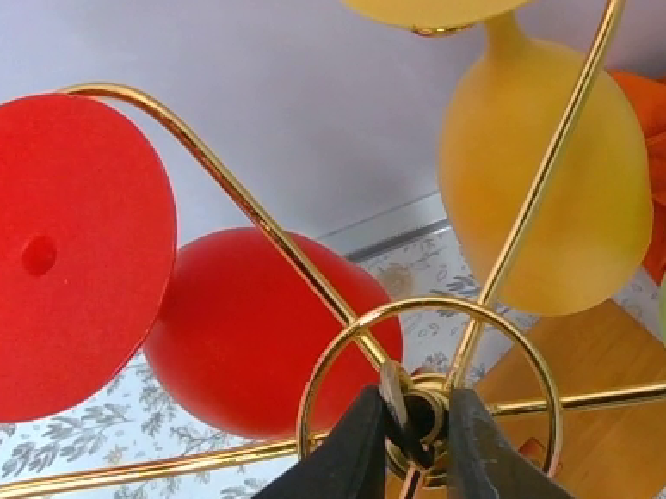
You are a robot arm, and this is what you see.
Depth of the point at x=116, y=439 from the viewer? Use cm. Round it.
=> About 55 cm
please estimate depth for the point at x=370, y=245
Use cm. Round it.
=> About 54 cm
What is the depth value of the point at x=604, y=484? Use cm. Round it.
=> About 41 cm
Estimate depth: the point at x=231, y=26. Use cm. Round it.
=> About 35 cm
